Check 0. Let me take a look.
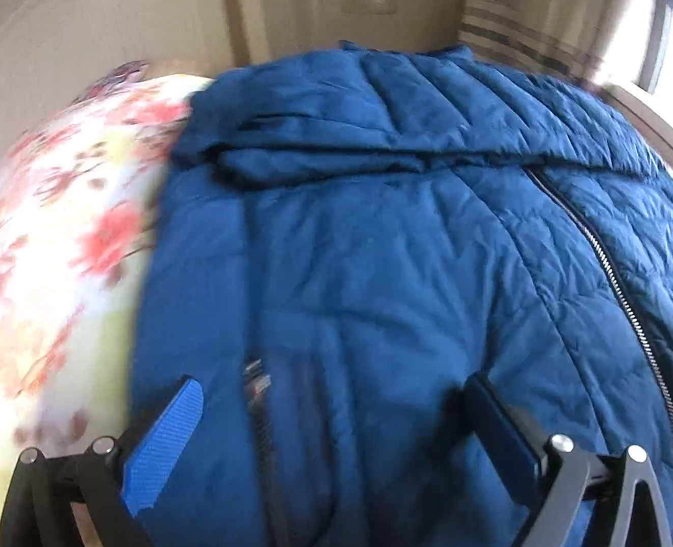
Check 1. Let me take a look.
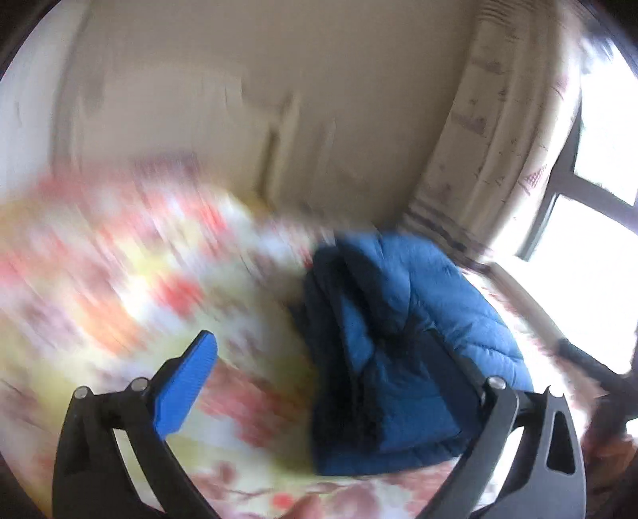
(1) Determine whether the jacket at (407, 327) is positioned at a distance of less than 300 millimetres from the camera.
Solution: yep
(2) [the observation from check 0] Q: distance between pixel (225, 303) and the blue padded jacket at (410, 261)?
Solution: 83 millimetres
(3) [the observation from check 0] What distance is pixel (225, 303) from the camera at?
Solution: 130 millimetres
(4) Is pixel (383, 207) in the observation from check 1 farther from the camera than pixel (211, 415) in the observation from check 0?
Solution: yep
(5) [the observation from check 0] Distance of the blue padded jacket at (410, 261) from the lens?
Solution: 134 millimetres
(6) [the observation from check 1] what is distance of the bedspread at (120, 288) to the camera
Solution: 221 millimetres
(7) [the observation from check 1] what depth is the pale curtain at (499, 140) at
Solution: 617 millimetres
